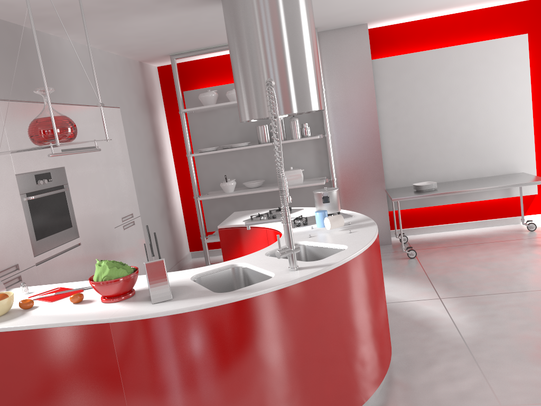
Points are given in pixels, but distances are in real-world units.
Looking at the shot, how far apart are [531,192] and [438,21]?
2.28 metres

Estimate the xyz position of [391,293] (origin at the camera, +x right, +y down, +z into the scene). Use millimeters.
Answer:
(1070, 799, 4134)

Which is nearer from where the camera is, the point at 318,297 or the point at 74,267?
the point at 318,297

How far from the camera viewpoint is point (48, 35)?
3838mm

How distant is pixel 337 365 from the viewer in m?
2.28

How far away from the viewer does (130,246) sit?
189 inches

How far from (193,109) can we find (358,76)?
76.5 inches

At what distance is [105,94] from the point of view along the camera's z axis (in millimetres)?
4659

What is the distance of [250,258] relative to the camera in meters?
2.58

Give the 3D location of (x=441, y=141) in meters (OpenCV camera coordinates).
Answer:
(2.00, -0.72, 5.48)

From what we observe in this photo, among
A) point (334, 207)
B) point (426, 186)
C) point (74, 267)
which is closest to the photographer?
point (334, 207)

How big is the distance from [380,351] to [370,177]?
10.6 ft

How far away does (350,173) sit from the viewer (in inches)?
221

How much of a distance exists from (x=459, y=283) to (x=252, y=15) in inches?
112

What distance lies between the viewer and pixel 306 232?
3014 millimetres

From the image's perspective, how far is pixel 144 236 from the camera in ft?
16.9

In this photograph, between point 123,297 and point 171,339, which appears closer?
point 171,339

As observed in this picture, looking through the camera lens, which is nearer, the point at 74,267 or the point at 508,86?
the point at 74,267

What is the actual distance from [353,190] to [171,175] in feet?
7.75

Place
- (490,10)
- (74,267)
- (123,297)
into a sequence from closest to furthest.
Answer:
(123,297), (74,267), (490,10)

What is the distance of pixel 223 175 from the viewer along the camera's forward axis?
5926 mm

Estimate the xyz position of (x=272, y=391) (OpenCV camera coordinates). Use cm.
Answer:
(1, 85, 210)

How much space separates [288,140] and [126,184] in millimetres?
1793
